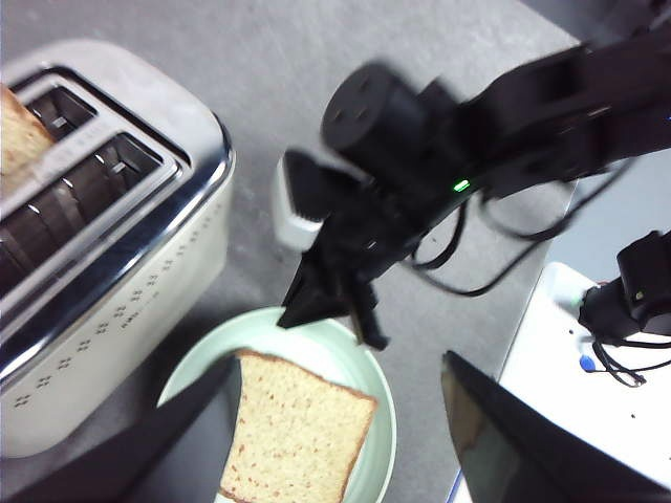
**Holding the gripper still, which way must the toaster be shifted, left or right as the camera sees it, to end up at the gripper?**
right

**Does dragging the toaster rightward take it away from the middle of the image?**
no

